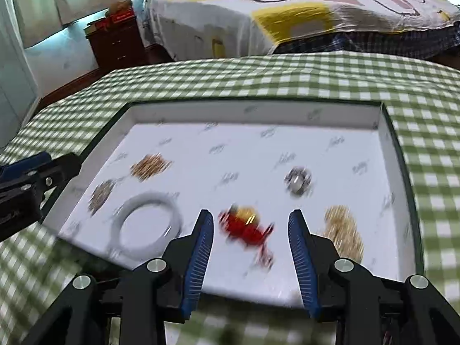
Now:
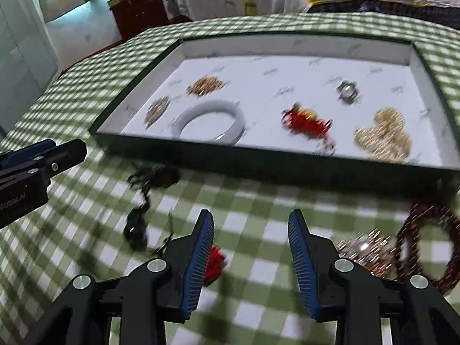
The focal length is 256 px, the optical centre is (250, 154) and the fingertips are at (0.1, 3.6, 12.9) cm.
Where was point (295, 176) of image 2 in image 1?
[226, 297]
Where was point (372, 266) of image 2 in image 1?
out of view
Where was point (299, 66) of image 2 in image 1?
[250, 140]
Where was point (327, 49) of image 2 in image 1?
[283, 115]
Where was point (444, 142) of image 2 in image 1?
[404, 247]
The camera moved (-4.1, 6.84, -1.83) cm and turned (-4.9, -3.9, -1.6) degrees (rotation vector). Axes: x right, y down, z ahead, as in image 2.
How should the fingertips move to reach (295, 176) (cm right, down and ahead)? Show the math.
Match in image 1: (226, 297)
Lens distortion: too large to triangulate
Depth by eye ≈ 17.5 cm
Right of the camera = (x - centre x) · depth / focal length = (295 - 250) · 17.5 / 256 = 3.1 cm
Down from the camera = (y - centre y) · depth / focal length = (176 - 154) · 17.5 / 256 = 1.5 cm
From the fingertips = (right, down, depth) - fingertips = (3.1, 1.5, 17.5) - (0.1, 3.6, 12.9) = (3.0, -2.1, 4.6) cm
Would closing now pinch that exact spot? no
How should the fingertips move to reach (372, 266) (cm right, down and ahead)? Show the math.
Match in image 1: out of view, so can't triangulate
Depth by eye ≈ 12.3 cm
Right of the camera ≈ 6.9 cm
Down from the camera ≈ 6.3 cm
From the fingertips = (right, down, depth) - fingertips = (6.9, 6.3, 12.3) - (0.1, 3.6, 12.9) = (6.8, 2.7, -0.6) cm
Would closing now pinch that exact spot? no
